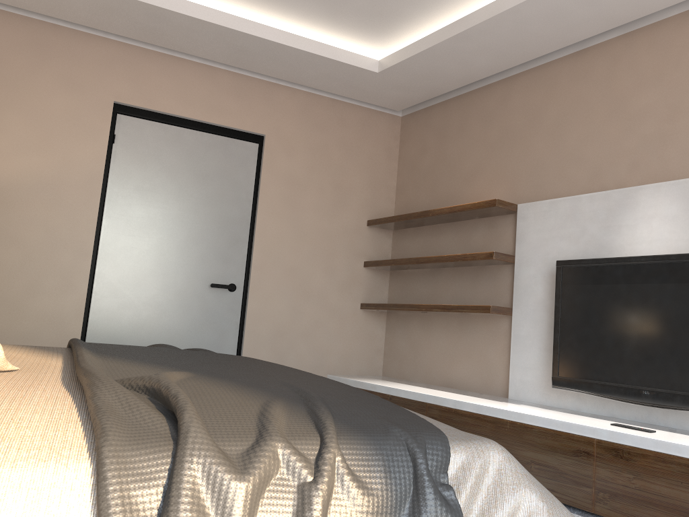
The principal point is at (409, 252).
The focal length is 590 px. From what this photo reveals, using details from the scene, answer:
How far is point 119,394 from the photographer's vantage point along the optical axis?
0.91 metres

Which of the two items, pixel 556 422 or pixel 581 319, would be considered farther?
pixel 581 319

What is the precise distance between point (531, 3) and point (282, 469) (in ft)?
9.52

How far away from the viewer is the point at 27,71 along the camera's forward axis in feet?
11.9

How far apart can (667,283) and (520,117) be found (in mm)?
1583

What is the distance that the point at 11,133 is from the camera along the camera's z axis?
3.55 metres

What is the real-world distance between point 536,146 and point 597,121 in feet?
1.43

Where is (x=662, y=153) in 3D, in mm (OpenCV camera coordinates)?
(1311, -515, 3069)

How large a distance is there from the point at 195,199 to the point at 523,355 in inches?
95.9

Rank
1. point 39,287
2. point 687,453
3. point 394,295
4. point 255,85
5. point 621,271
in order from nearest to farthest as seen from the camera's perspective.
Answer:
point 687,453 → point 621,271 → point 39,287 → point 255,85 → point 394,295

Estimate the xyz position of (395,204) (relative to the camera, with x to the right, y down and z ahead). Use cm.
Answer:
(-11, -39, 479)

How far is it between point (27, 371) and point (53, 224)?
9.27ft

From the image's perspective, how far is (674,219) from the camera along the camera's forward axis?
9.59 ft

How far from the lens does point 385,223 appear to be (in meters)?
4.47

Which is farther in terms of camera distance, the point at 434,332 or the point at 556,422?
the point at 434,332

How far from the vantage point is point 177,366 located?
1.38 metres

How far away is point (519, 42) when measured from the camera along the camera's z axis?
11.6 feet

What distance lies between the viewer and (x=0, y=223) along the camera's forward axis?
349 cm

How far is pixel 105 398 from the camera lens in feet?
2.94

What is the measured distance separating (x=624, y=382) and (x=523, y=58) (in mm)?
2070

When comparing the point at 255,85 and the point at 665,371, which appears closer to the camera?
the point at 665,371

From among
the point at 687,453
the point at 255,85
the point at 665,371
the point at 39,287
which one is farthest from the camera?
the point at 255,85

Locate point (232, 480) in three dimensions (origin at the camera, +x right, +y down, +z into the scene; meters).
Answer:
(-0.24, 0.30, 0.79)
